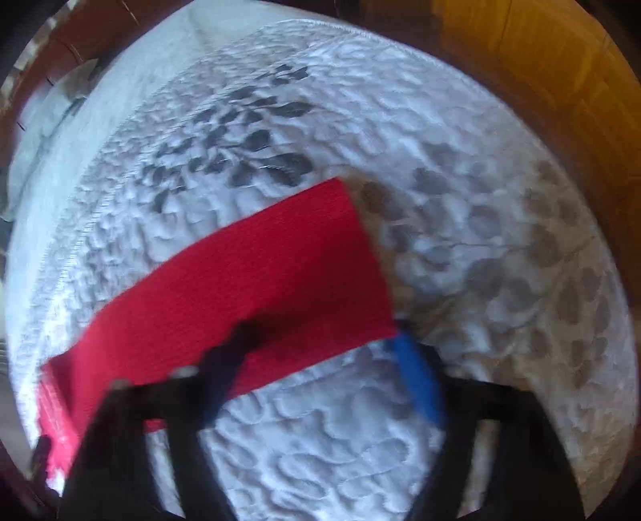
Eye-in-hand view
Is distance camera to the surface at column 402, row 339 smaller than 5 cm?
No
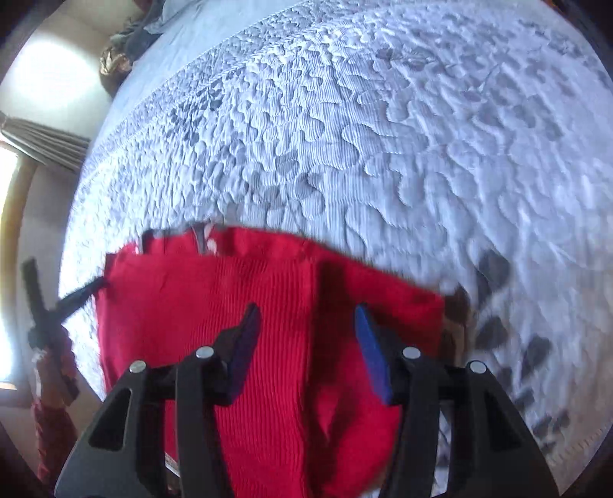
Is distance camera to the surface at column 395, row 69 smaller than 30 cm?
Yes
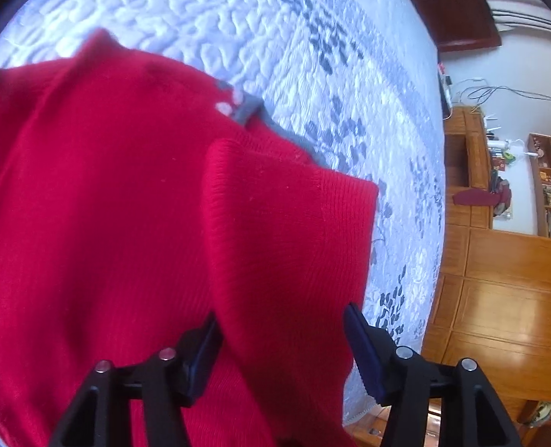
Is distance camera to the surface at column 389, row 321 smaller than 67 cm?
Yes
